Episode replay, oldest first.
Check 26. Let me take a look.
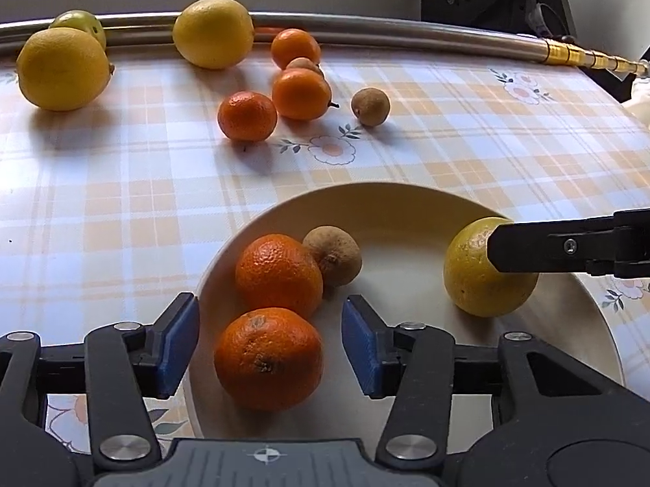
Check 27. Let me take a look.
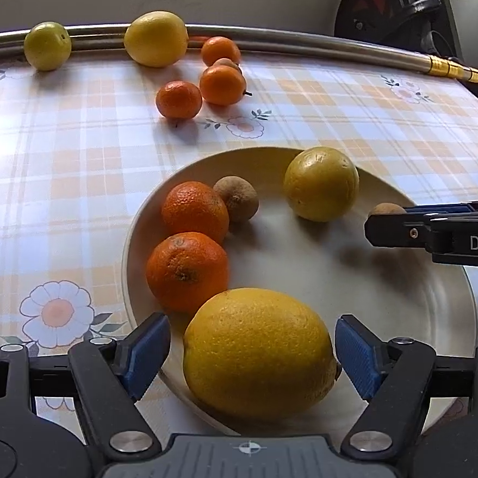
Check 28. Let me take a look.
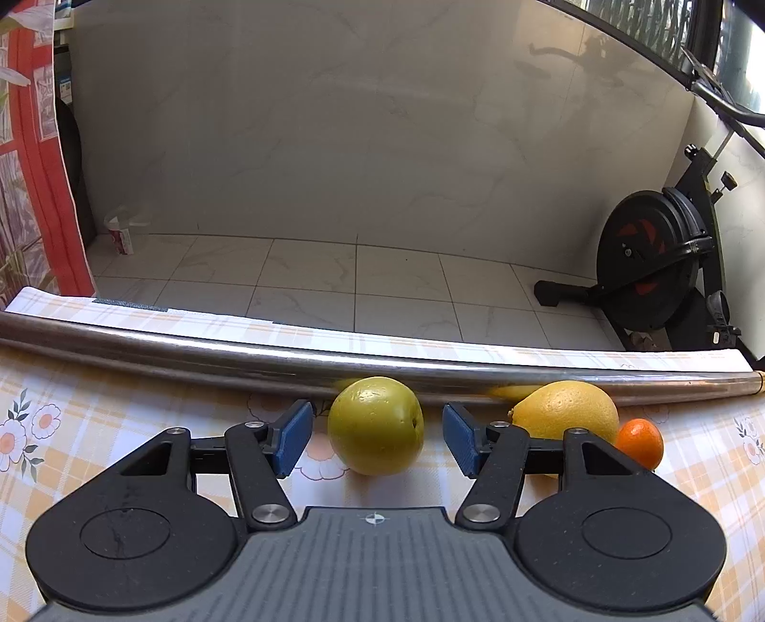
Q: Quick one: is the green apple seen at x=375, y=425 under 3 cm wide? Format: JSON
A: {"answer": false}
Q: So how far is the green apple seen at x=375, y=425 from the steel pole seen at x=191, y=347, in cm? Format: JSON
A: {"answer_cm": 11.3}
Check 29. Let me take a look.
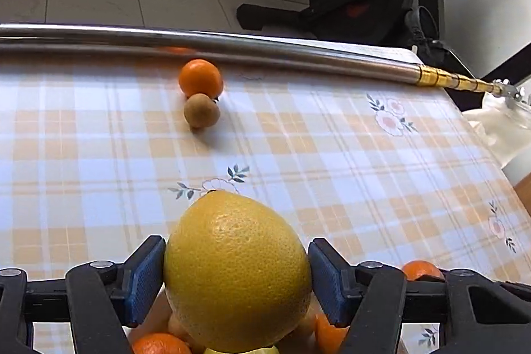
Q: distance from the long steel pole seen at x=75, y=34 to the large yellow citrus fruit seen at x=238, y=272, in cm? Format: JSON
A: {"answer_cm": 28.9}
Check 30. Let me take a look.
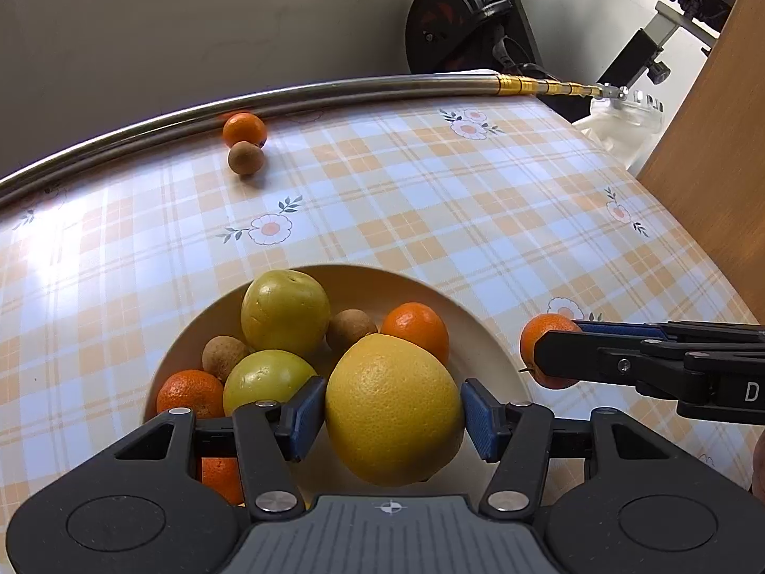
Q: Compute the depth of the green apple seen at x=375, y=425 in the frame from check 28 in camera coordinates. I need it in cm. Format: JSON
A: {"answer_cm": 15.0}
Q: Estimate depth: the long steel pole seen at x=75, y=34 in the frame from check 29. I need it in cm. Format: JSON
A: {"answer_cm": 33.8}
